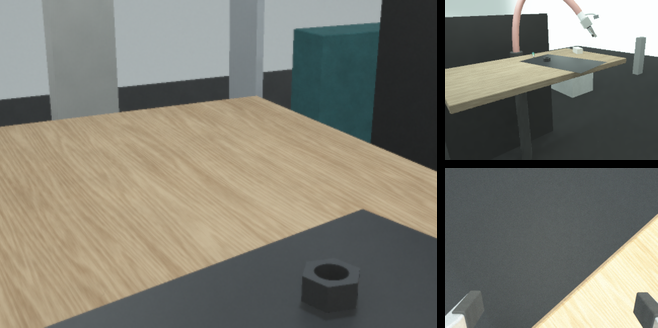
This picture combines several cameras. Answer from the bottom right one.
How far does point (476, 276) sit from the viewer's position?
1.072 meters

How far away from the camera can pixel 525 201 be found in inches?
48.37

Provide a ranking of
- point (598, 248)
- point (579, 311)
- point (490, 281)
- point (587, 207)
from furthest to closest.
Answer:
point (587, 207) > point (598, 248) > point (490, 281) > point (579, 311)

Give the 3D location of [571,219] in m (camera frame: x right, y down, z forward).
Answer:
(0.152, -0.213, 1.212)

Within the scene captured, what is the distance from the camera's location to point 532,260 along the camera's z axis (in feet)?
3.674

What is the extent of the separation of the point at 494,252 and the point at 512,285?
0.261m

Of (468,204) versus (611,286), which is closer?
(611,286)

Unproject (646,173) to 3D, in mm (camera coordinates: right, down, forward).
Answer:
(811, -634, 1357)

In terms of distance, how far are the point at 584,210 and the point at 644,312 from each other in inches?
47.47

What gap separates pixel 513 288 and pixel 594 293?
0.932 metres

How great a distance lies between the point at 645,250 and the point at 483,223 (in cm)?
114.5

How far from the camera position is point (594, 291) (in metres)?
0.212

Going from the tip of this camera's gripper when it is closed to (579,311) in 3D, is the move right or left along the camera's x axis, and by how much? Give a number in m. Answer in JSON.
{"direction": "right", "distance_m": 0.032}

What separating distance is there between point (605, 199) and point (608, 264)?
3.873 ft

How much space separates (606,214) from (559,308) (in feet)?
3.824

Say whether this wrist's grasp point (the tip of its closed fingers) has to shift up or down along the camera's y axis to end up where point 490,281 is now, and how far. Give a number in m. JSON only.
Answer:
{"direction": "down", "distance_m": 0.191}

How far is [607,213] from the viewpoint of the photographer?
48.95 inches

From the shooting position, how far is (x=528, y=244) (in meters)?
1.146

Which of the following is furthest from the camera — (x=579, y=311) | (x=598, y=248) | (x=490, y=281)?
(x=598, y=248)

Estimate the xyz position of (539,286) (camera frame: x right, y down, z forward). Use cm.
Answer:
(-8.3, 26.1, 107.8)

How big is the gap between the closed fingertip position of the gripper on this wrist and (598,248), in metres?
1.112

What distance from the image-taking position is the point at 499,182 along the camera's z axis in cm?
125.6

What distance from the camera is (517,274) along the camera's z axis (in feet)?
3.576

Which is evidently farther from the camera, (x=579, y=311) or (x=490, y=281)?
(x=490, y=281)

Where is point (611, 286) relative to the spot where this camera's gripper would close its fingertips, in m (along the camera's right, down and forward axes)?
(0.077, 0.015, 0.107)

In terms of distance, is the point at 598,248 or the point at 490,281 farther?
the point at 598,248

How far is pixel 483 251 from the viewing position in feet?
3.659
